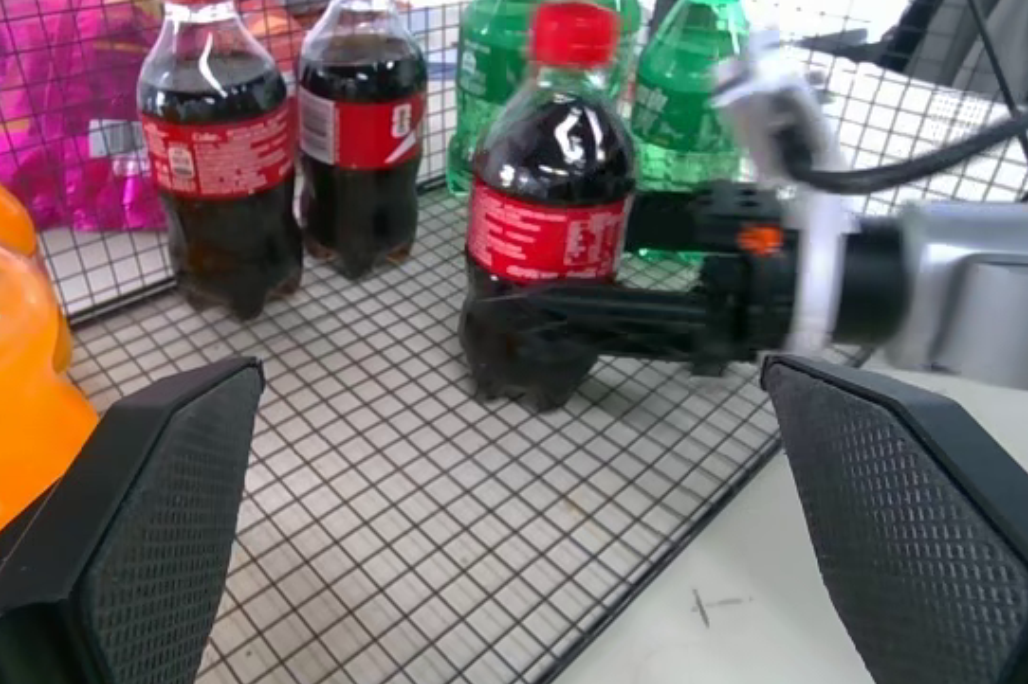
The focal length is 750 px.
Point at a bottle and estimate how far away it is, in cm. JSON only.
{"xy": [545, 218], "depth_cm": 26.1}
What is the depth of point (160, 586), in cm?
7.1
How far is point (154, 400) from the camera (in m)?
0.08
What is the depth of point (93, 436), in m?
0.07
